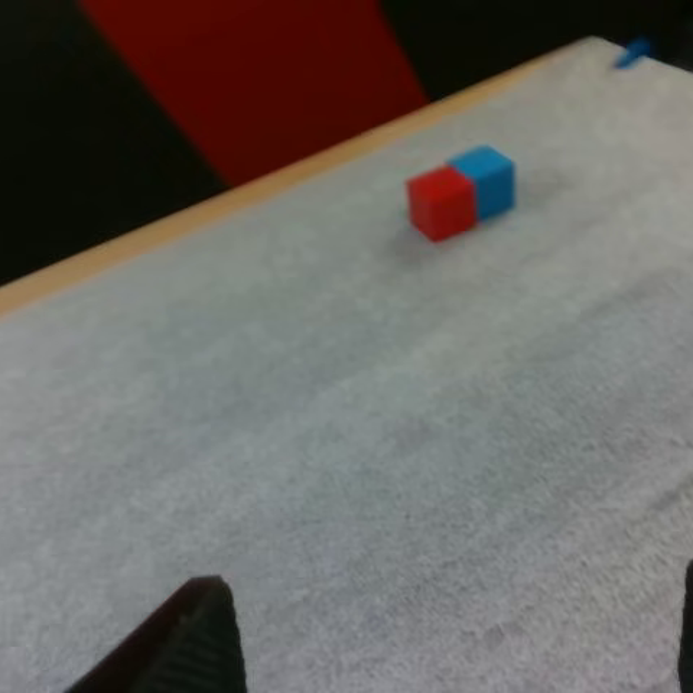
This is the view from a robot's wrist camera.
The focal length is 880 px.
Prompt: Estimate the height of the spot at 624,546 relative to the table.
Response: roughly 0.000 m

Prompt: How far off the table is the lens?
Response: roughly 0.382 m

